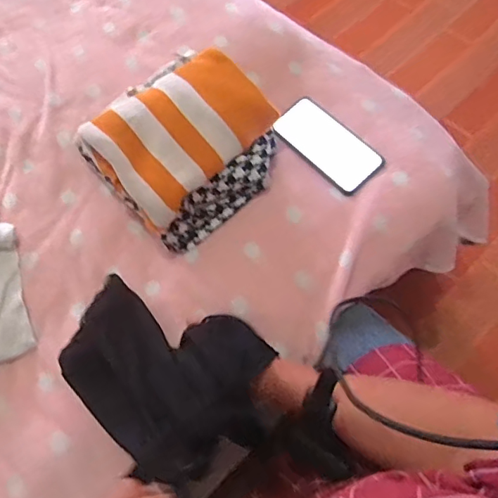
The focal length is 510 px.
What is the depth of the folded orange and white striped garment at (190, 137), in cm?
68.6
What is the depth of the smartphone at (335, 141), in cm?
75.7
